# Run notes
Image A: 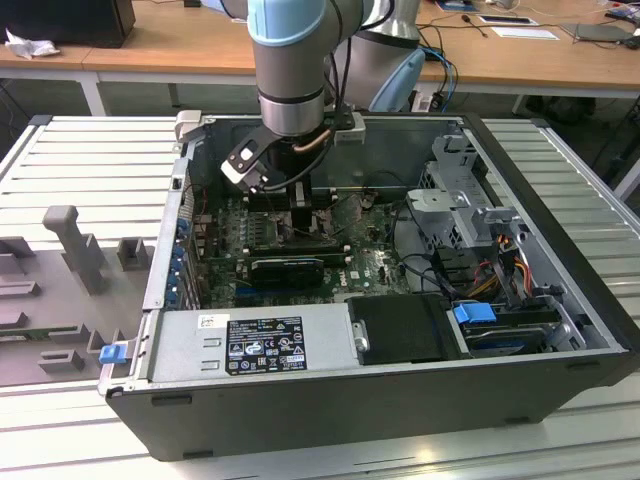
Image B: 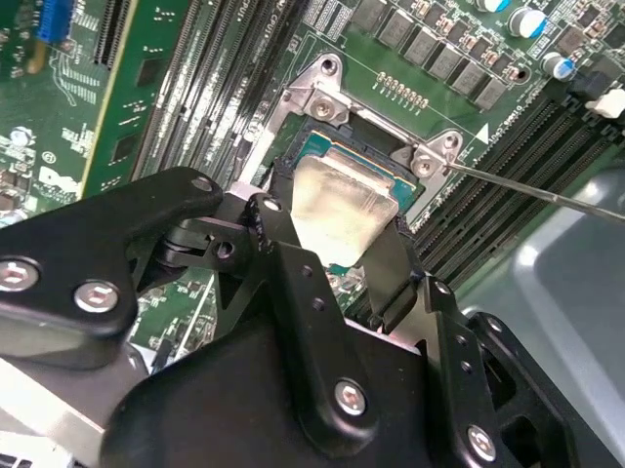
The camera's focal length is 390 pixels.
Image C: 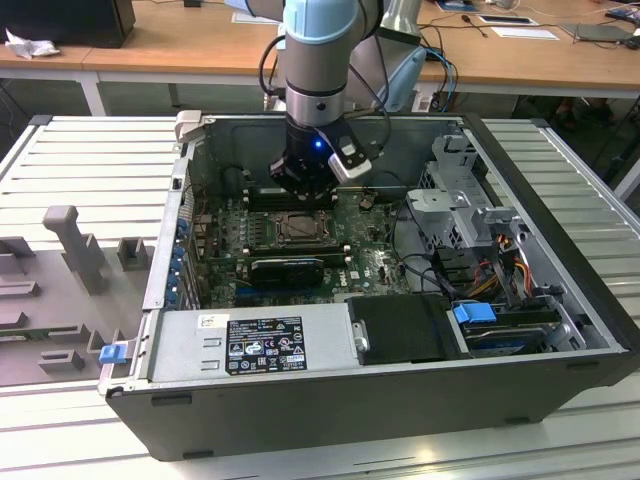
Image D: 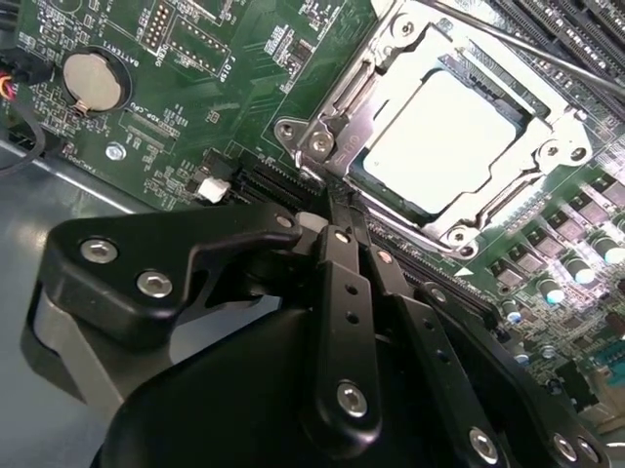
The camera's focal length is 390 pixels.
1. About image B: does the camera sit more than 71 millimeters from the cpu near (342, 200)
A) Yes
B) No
A
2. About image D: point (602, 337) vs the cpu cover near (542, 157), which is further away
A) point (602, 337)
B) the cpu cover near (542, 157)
A
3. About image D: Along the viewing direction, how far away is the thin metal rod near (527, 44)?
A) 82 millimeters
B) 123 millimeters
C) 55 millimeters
B
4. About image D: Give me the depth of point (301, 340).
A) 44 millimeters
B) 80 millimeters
B
